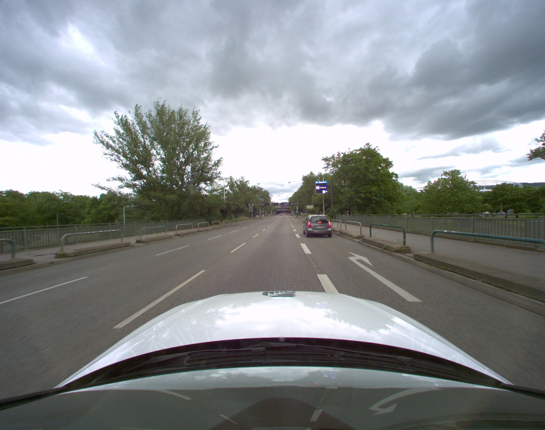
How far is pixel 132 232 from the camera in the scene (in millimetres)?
17924

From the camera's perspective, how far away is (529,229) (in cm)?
712

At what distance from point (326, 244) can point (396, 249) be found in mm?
3490

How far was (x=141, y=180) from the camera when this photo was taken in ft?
91.7

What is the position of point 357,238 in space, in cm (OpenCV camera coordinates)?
(472, 141, 1184)

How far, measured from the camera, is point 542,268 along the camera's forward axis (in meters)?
4.89

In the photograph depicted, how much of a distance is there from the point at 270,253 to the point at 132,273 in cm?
459

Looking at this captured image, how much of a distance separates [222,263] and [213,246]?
4393mm

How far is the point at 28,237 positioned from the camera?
10555mm

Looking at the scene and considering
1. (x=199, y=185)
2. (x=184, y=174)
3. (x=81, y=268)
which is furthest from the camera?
(x=199, y=185)

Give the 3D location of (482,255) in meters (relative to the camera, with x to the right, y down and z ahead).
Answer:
(6.53, 1.30, 6.46)

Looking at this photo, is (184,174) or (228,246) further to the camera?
(184,174)

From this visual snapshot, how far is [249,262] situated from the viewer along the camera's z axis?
6.65 metres

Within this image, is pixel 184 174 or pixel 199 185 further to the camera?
pixel 199 185

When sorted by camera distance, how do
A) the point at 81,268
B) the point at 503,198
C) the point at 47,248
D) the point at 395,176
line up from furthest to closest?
the point at 503,198 > the point at 395,176 > the point at 47,248 > the point at 81,268

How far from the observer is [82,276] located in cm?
574

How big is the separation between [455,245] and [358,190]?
2464 cm

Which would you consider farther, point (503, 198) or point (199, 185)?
point (503, 198)

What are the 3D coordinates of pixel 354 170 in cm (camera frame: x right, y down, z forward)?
(1171, -641, 3071)

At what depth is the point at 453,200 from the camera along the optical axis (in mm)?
50190

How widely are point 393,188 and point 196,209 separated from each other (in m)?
30.7

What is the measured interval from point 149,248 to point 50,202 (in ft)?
159

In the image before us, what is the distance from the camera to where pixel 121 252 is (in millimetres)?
9985
